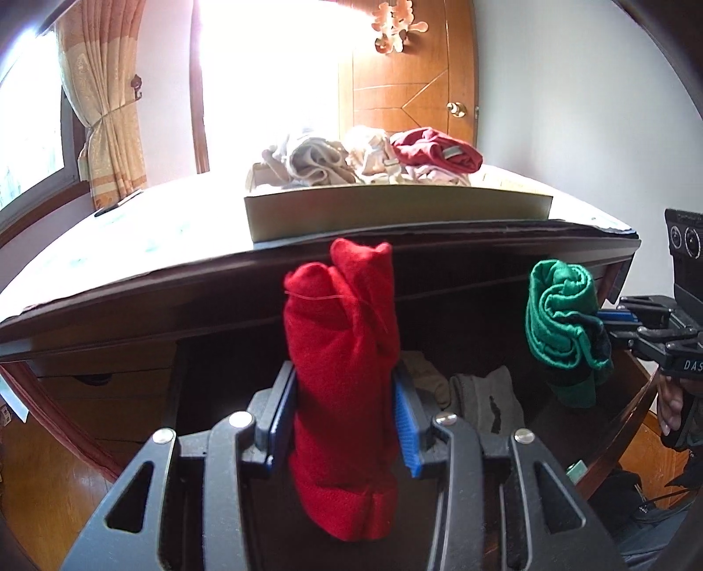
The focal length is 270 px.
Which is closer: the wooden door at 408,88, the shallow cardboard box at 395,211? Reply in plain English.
The shallow cardboard box is nearer.
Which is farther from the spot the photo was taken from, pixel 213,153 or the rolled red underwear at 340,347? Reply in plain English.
Pixel 213,153, I'd say.
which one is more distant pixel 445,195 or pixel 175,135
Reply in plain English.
Looks like pixel 175,135.
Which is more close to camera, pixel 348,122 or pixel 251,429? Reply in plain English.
That's pixel 251,429.
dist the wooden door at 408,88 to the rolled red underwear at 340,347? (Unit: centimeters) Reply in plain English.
I get 142.7 centimeters.
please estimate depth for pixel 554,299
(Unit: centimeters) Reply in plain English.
Somewhere near 15.2 centimeters.
